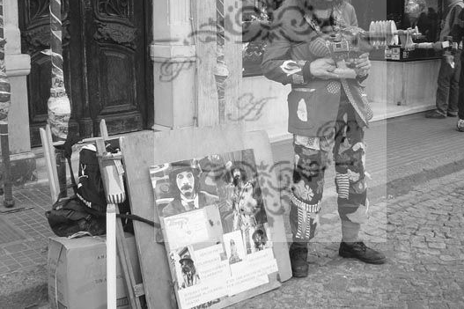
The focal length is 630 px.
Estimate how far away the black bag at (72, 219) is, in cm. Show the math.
Edges: (45, 216), (105, 216)
Real size ≈ 31.6 cm
Size in pixels = 105 − 45 = 60 px
Depth = focal length × real size / size in pixels = 630 × 31.6 / 60 = 331.8 cm
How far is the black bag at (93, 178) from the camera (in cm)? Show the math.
Edges: (87, 143), (101, 213)
Real size ≈ 37.0 cm
Size in pixels = √((101 − 87)² + (213 − 143)²) = 71 px
Depth = focal length × real size / size in pixels = 630 × 37.0 / 71 = 328.3 cm
